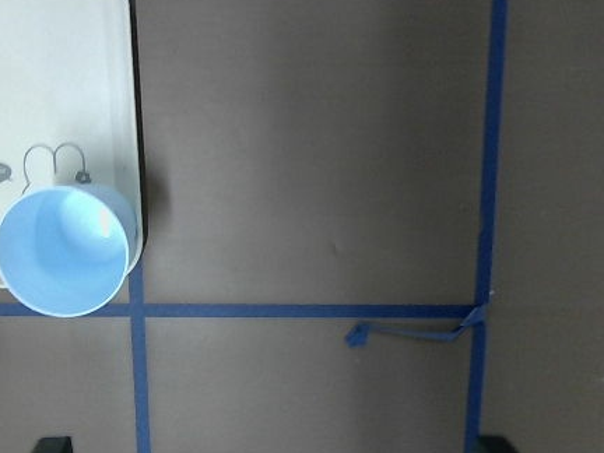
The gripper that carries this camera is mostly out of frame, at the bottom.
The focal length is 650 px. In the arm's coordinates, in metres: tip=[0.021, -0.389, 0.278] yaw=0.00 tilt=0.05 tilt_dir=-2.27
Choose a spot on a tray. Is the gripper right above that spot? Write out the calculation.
Tray: pixel (16, 62)
Spot straight below the gripper: (262, 236)
Error right in the picture ≈ -0.160 m
Error up in the picture ≈ 0.120 m
Picture right, in the arm's axes = (cos(yaw), sin(yaw)) = (cos(0.00), sin(0.00)) = (1.000, 0.000)
Picture up, in the arm's axes = (-sin(yaw), cos(yaw)) = (0.000, 1.000)
Move = error right * picture right + error up * picture up = -0.160 * (1.000, 0.000) + 0.120 * (0.000, 1.000) = (-0.160, 0.120) m
Goal = tip + move = (0.021, -0.389) + (-0.160, 0.120) = (-0.139, -0.269) m
Distance to move = sqrt((-0.160)^2 + 0.120^2) = 0.200 m
Lined up (within 0.02 m)? 0.200 >= 0.02, so no
